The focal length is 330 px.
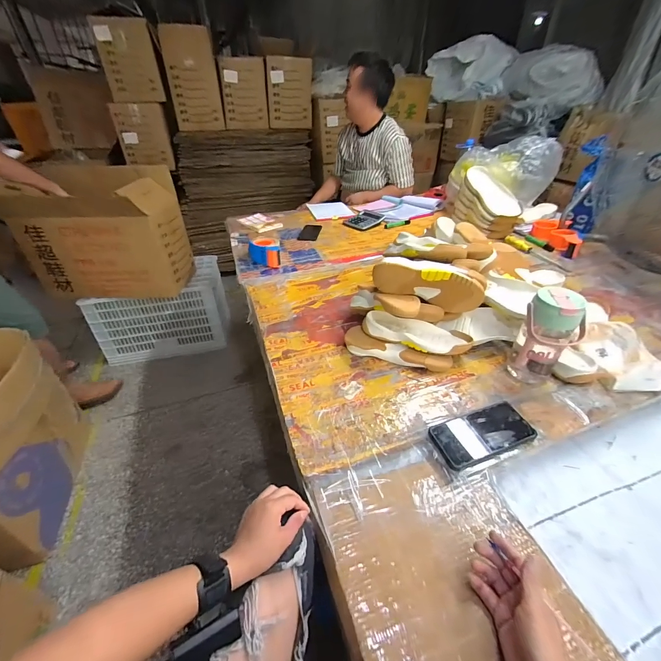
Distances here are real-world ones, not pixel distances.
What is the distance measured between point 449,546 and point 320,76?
274.7cm

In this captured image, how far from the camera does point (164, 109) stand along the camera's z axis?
213.6 centimetres

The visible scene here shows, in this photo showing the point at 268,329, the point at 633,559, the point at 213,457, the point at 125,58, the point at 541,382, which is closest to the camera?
the point at 633,559

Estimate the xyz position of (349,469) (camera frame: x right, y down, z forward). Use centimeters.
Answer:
(3.1, 22.2, 52.3)

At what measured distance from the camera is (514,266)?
0.869 m

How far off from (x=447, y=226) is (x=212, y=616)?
94.6cm

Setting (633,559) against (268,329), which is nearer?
(633,559)

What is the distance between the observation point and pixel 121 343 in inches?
69.91

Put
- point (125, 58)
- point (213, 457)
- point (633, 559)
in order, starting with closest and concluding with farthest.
point (633, 559), point (213, 457), point (125, 58)

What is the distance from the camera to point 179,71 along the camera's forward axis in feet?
6.666

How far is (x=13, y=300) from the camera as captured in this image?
1.321 m

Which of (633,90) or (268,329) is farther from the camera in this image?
(633,90)

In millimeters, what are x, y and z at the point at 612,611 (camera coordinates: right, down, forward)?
(348, 346, 404)

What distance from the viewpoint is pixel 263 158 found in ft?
8.017

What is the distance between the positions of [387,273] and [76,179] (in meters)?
1.583

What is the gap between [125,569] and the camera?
1032 millimetres

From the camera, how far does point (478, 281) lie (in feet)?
2.255

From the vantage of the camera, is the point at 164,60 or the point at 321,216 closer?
the point at 321,216

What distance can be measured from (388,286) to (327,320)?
0.210 m

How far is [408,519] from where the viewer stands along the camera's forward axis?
1.533ft

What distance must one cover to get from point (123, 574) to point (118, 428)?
24.47 inches

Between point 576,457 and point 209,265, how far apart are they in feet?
6.226

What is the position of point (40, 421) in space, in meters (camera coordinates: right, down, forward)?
(-0.944, 0.298, 1.069)
